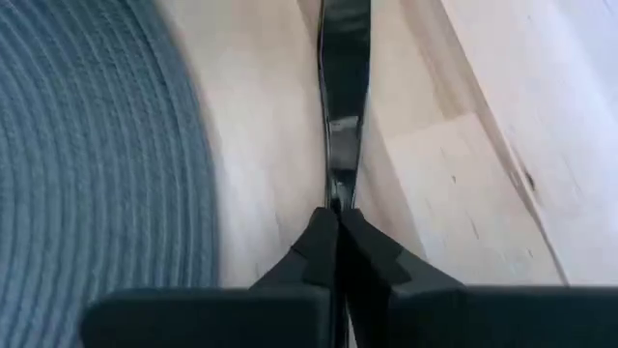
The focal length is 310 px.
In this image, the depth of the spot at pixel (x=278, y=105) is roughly 11.6 cm.
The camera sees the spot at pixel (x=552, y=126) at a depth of 11.5 cm.
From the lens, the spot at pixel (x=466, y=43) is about 12.1 cm away.
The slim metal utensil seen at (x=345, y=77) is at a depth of 11.2 cm.
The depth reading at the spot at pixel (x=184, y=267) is 10.6 cm.
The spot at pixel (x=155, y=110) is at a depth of 11.6 cm.
